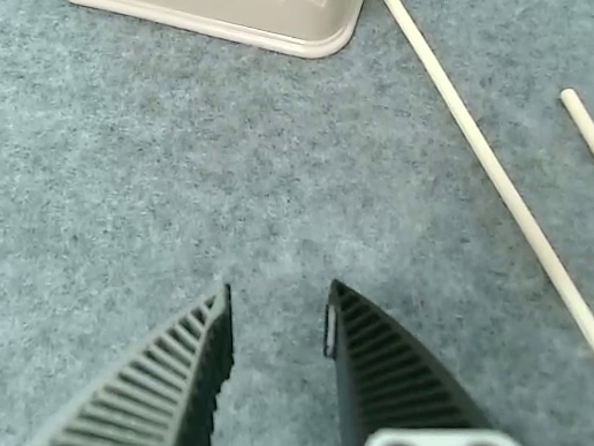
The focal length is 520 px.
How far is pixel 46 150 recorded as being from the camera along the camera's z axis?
0.21 m

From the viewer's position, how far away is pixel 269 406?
0.583ft

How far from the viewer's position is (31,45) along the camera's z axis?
234 mm

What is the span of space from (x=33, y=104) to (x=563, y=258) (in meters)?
0.22

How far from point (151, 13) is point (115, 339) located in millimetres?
145

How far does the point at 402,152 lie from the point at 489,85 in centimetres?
4.9

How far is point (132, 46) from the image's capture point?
0.23 meters

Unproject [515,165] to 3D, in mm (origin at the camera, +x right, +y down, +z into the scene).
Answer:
(85, -22, 204)

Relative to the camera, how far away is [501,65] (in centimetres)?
22.0

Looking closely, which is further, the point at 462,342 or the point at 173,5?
the point at 173,5

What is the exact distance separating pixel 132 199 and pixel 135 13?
0.300 feet

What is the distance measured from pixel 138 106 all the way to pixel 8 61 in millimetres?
66

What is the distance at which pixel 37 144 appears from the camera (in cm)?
21.6

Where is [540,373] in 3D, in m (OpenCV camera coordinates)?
(0.082, 0.051, 0.178)

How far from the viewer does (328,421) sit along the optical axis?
0.18m

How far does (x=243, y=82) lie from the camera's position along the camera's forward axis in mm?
223

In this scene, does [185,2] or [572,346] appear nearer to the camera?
[572,346]

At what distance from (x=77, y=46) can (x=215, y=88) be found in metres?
0.07

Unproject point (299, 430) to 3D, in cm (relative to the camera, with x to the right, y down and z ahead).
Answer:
(0.1, 6.9, 17.5)

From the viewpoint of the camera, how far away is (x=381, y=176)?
204mm
